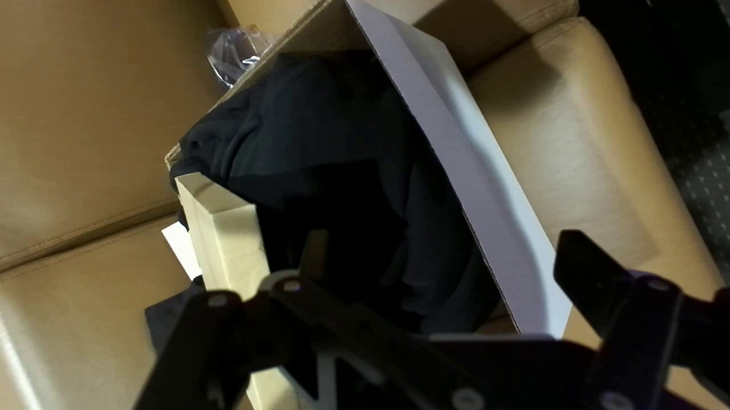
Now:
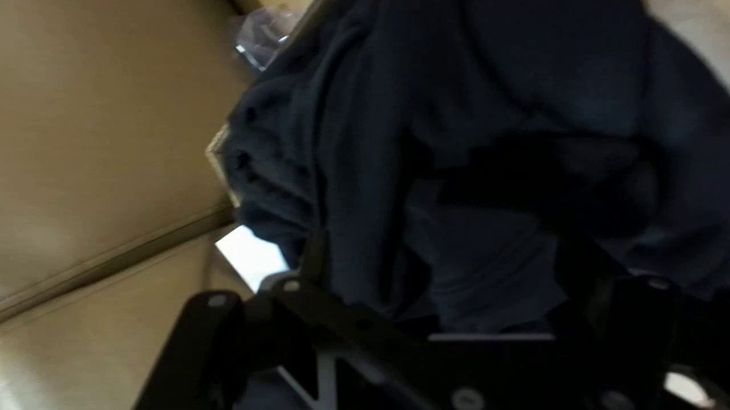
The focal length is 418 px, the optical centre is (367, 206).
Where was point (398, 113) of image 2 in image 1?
[268, 185]
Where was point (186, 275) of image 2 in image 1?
[137, 251]
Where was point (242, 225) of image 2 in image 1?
[178, 221]
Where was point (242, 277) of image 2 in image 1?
[179, 257]
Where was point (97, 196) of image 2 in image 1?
[75, 186]
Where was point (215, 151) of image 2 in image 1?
[171, 159]
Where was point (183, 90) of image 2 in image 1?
[154, 100]
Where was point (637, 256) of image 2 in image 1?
[401, 293]
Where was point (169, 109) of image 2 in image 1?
[140, 118]
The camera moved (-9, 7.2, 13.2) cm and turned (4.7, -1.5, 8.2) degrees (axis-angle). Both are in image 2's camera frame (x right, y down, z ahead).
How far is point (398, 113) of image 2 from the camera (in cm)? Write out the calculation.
Same point in image 1: (268, 185)
Lens distortion: small
Corrected for the turn = (268, 185) rotated by (-4.7, 1.5, -8.2) degrees = (280, 233)
Shift in y = 233 - 113 = 120 px
Pixels from centre = 233 - 206 = 27 px
Depth = (focal length × move down - pixels from centre × move ahead) / shift = (418 × 7.2 - 27 × 13.2) / 120 = (3009.6 - 356.4) / 120 = 2653.2 / 120 = 22.1 cm
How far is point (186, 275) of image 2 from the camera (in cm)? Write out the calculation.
Same point in image 1: (137, 251)
Lens distortion: small
Corrected for the turn = (137, 251) rotated by (-4.7, 1.5, -8.2) degrees = (159, 317)
Shift in y = 317 - 275 = 42 px
Pixels from centre = 317 - 206 = 111 px
Depth = (focal length × move down - pixels from centre × move ahead) / shift = (418 × 7.2 - 111 × 13.2) / 42 = (3009.6 - 1465.2) / 42 = 1544.4 / 42 = 36.8 cm
